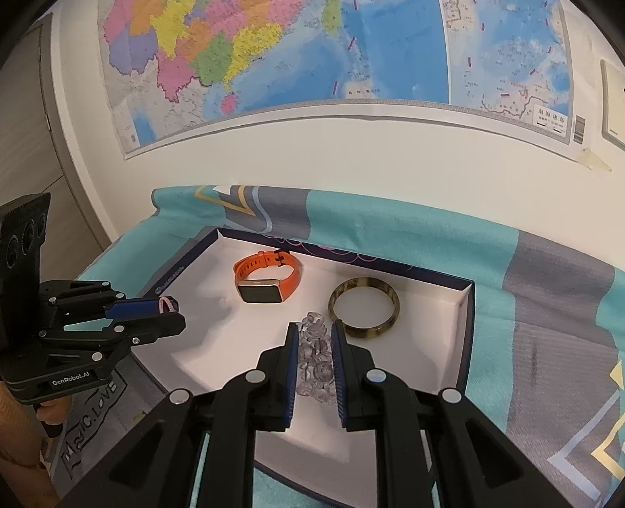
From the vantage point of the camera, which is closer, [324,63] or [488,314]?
[488,314]

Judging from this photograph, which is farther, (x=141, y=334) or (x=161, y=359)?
(x=161, y=359)

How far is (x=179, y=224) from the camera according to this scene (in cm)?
41.6

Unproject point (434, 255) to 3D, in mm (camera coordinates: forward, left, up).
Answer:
(255, -137, 0)

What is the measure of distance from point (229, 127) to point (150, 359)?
0.319 meters

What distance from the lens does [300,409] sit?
0.150 meters

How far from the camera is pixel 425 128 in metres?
0.204

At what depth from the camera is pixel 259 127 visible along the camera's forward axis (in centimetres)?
29.6

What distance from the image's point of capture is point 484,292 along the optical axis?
0.637 feet

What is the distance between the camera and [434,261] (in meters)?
0.257

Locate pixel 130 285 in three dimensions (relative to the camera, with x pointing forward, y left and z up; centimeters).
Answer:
(29.2, 26.9, -4.2)

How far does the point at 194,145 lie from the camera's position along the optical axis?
0.376 m

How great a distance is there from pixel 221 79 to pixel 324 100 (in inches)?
6.33

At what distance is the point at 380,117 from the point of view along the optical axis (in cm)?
22.1

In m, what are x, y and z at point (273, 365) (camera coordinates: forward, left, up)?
(0.086, 0.015, -0.042)

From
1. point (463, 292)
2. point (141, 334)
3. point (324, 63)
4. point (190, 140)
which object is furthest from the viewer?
point (190, 140)

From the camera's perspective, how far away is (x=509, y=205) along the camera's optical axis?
196 millimetres

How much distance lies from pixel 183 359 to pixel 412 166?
298 millimetres

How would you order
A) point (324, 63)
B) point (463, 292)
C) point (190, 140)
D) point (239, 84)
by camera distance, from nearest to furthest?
1. point (463, 292)
2. point (324, 63)
3. point (239, 84)
4. point (190, 140)

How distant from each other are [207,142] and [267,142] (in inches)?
5.10

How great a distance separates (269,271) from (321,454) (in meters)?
0.189

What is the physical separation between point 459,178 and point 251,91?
0.883 feet

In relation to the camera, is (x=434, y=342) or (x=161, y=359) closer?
(x=434, y=342)
